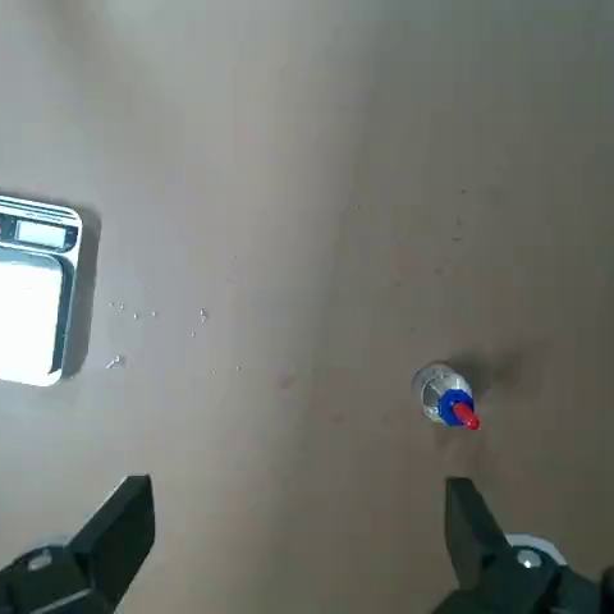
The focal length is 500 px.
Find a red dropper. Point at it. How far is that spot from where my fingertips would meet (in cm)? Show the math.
Where the fingertips would meet: at (303, 482), depth ≈ 15.6 cm
Red dropper: at (463, 412), depth ≈ 48.0 cm
Ahead = object depth - fingertip depth = 48.0 - 15.6 = 32.4 cm
Right of the fingertips ≈ 13.8 cm
Down from the fingertips ≈ 4.6 cm
Distance = √(ahead² + right² + down²) = √(32.4² + 13.8² + 4.6²) = 35.5 cm
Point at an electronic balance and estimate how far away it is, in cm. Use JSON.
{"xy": [9, 256], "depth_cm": 54.4}
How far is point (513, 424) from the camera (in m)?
0.60
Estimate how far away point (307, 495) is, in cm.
60.4
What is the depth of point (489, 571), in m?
0.10
